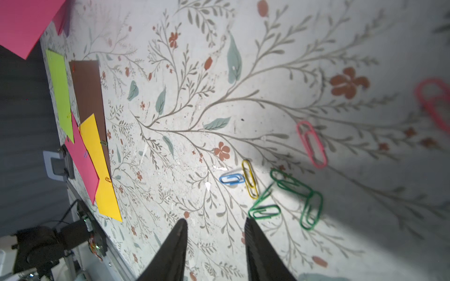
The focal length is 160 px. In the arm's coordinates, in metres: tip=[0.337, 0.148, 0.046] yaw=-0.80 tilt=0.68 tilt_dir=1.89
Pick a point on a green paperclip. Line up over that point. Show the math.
Green paperclip: pixel (258, 213)
Where the gripper would land: (247, 197)
Error right in the image ~ 0.009 m
Error up in the image ~ -0.009 m
Image right, in the arm's axes = (cos(yaw), sin(yaw)) = (cos(-0.80), sin(-0.80)) = (0.697, -0.717)
Image up, in the arm's axes = (-sin(yaw), cos(yaw)) = (0.717, 0.697)
Move = error right * image right + error up * image up = 0.009 * (0.697, -0.717) + (-0.009) * (0.717, 0.697) = (0.000, -0.013) m
New position = tip + move = (0.337, 0.148) + (0.000, -0.013) = (0.337, 0.135) m
Distance to move = sqrt(0.000**2 + (-0.013)**2) = 0.013 m
Lined up already (within 0.02 m)? 0.013 < 0.02, so yes
